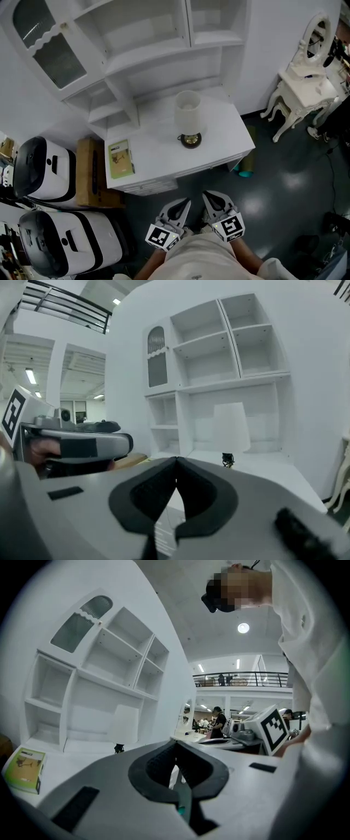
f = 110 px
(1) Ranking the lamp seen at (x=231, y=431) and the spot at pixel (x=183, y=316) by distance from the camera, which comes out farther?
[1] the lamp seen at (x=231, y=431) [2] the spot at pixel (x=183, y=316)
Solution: 2
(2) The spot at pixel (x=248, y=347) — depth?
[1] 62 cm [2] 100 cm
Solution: 1
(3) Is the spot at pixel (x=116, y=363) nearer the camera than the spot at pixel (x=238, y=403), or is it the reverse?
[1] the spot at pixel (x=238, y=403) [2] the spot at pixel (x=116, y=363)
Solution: 1
